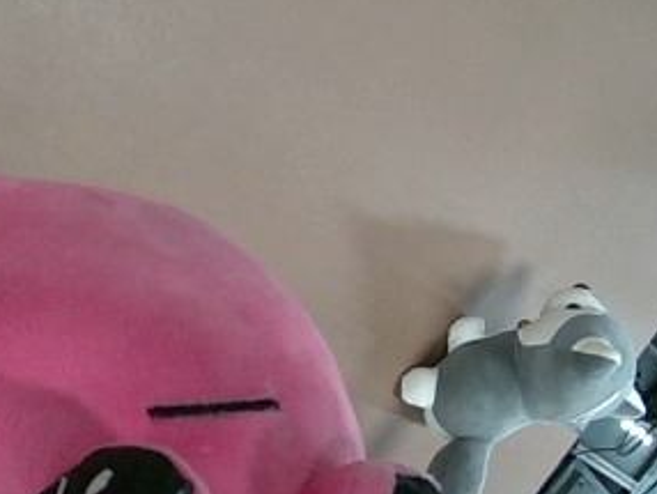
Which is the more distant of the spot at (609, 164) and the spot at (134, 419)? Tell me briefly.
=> Looks like the spot at (609, 164).
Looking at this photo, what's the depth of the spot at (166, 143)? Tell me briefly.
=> About 58.6 cm.
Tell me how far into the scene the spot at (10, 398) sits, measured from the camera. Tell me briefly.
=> Depth: 17.4 cm.
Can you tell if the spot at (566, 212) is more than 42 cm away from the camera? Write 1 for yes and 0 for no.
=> 1
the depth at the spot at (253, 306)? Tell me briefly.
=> Roughly 20.4 cm.
